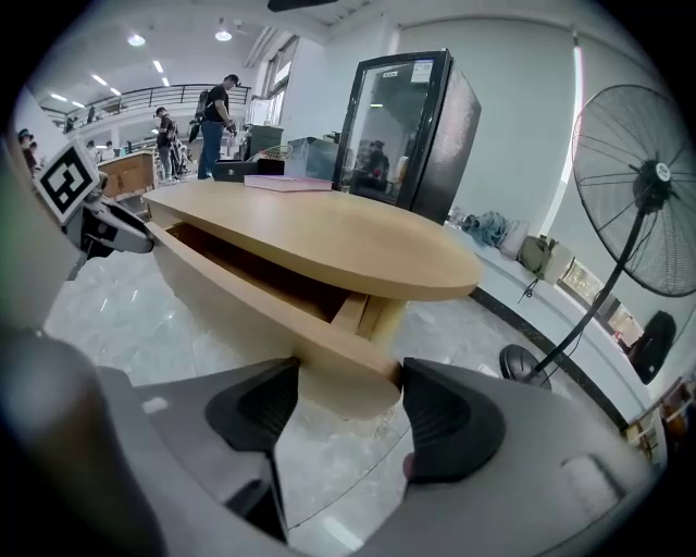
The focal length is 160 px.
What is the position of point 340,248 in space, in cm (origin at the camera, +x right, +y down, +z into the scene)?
(-0.5, -2.5, 13.7)

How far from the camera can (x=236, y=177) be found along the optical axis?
0.442 metres

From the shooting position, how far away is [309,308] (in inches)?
8.07

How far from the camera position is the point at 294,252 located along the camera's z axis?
0.374 feet

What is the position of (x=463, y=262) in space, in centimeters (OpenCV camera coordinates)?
(14.8, -2.0, 18.3)

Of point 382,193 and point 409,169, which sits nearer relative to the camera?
point 409,169

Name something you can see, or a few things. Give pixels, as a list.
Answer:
- panel [358,354]

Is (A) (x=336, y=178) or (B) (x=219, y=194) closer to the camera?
(B) (x=219, y=194)

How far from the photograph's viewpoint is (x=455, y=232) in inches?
41.41

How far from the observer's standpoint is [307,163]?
124.9 centimetres

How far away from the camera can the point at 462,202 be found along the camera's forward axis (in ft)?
3.601

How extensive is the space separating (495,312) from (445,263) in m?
1.254

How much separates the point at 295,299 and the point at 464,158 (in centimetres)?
90.4

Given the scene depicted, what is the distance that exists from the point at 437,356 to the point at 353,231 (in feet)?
2.163

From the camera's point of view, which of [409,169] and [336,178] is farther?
[336,178]

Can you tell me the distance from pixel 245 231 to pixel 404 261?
0.478 ft

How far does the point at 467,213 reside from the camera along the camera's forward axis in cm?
101.7

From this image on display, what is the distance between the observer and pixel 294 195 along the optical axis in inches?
13.09
